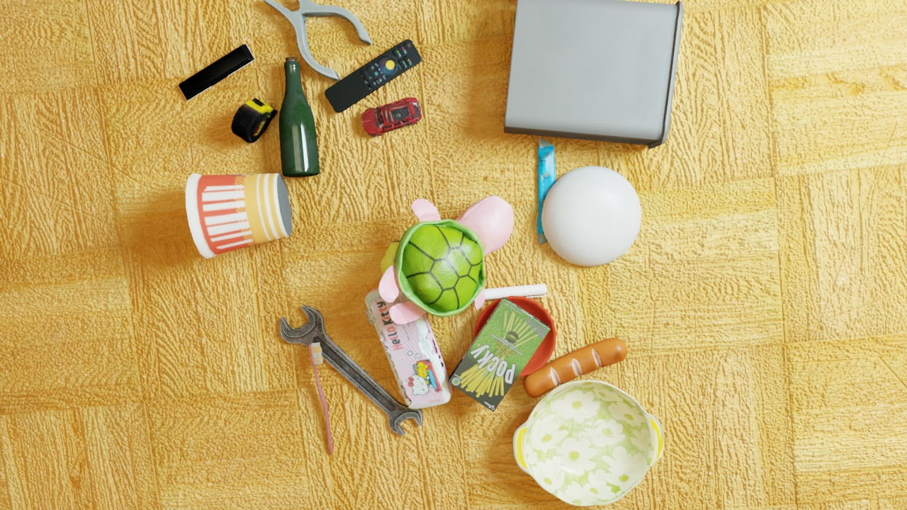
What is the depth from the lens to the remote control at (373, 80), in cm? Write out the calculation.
Opposite edges: (329, 102), (416, 48)
Real span across the view ≈ 15.2 cm
Span in the image = √((416 − 329)² + (102 − 48)²) = 102 px
Focal length ≈ 650 px
Distance = focal length × real span / span in the image = 650 × 15.2 / 102 = 96.9 cm
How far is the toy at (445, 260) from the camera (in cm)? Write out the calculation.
Opposite edges: (507, 202), (393, 321)
Real span across the view ≈ 23.3 cm
Span in the image = √((507 − 393)² + (321 − 202)²) = 165 px
Distance = focal length × real span / span in the image = 650 × 23.3 / 165 = 91.8 cm
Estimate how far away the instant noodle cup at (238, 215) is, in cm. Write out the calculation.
Opposite edges: (186, 215), (291, 215)
Real span across the view ≈ 15.4 cm
Span in the image = 291 − 186 = 105 px
Distance = focal length × real span / span in the image = 650 × 15.4 / 105 = 95.3 cm
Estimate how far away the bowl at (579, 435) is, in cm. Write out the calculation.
Opposite edges: (537, 402), (640, 482)
Real span across the view ≈ 19.5 cm
Span in the image = √((640 − 537)² + (482 − 402)²) = 130 px
Distance = focal length × real span / span in the image = 650 × 19.5 / 130 = 97.5 cm
